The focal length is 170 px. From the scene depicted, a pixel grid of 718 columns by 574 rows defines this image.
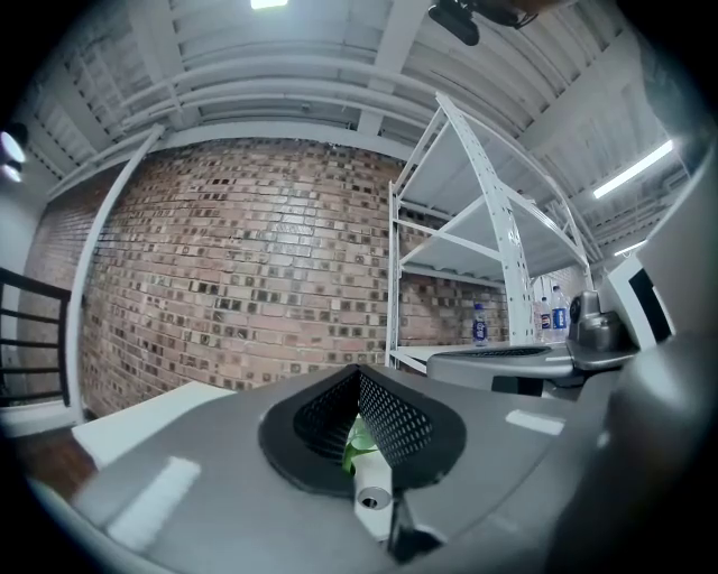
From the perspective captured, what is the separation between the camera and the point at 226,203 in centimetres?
76.3

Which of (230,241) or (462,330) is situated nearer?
(230,241)

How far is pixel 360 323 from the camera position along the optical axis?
0.78 metres

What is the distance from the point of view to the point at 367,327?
0.78m

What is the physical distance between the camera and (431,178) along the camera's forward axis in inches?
30.17

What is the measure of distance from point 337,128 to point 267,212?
98.4cm

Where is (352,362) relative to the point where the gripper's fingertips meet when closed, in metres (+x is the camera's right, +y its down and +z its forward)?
(-0.037, 0.306, 0.619)

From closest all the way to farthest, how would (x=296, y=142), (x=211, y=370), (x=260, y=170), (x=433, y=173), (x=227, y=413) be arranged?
(x=227, y=413)
(x=211, y=370)
(x=433, y=173)
(x=260, y=170)
(x=296, y=142)

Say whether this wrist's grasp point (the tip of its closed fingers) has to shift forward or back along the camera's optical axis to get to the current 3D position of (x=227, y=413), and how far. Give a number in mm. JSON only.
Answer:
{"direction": "back", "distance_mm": 63}

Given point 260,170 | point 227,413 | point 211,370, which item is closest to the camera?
point 227,413

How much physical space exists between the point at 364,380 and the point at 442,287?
3.148ft

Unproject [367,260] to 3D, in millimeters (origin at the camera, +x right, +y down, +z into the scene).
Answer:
(42, -121, 861)

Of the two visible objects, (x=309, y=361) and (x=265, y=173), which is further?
(x=265, y=173)

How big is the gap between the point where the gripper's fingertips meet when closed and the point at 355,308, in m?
0.68

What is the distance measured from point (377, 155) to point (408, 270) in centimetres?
94.3

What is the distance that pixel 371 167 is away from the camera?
3.409 feet

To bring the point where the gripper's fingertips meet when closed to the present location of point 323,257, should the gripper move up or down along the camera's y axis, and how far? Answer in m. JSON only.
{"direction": "up", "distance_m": 0.185}

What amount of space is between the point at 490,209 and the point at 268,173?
1.14 meters

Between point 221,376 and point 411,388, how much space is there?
0.90 meters

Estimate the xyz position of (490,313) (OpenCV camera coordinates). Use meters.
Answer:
(0.895, 0.200, 0.976)

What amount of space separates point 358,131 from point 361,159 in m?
0.40

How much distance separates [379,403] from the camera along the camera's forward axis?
3.19 inches

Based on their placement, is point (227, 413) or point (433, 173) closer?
point (227, 413)

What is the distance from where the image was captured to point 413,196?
914 mm

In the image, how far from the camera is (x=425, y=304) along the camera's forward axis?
87.8cm

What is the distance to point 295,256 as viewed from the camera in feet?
2.58

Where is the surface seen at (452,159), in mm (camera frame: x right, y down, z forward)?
(436, -581, 626)
